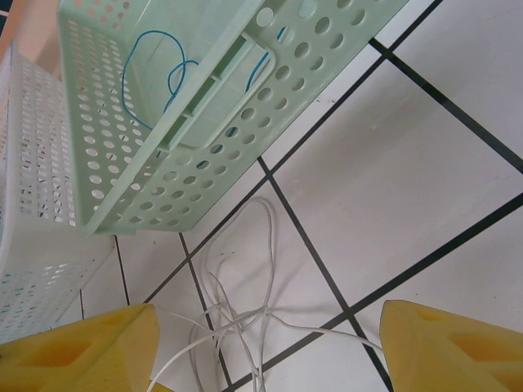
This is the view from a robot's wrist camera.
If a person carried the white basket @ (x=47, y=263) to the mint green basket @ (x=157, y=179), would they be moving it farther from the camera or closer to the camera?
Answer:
Closer
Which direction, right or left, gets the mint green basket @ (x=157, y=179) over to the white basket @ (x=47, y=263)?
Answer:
Left
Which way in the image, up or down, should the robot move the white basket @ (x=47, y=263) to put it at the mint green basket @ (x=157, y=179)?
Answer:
Up
